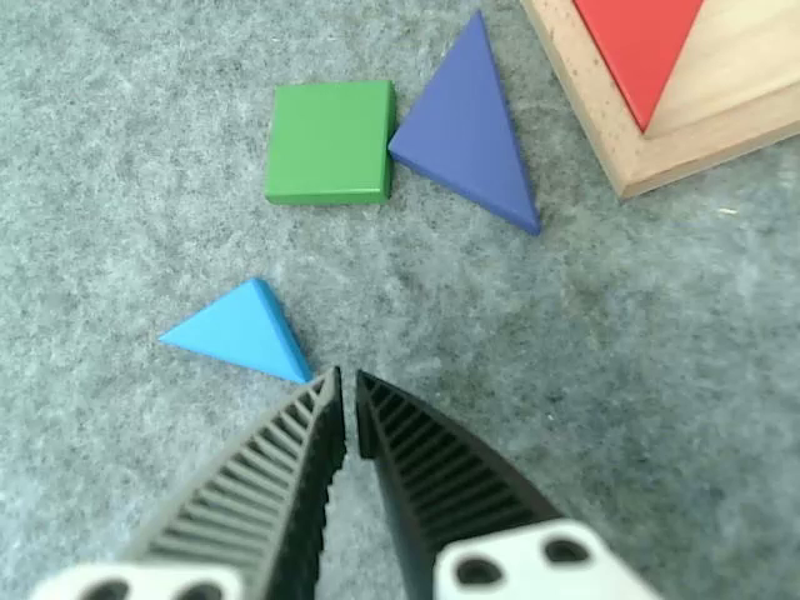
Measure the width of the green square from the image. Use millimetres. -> I'd say 35 mm.
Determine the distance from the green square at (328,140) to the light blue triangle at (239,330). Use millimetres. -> Roughly 59 mm in a straight line.
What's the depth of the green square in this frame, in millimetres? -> About 161 mm from the camera.
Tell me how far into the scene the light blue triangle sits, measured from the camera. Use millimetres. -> 150 mm or so.
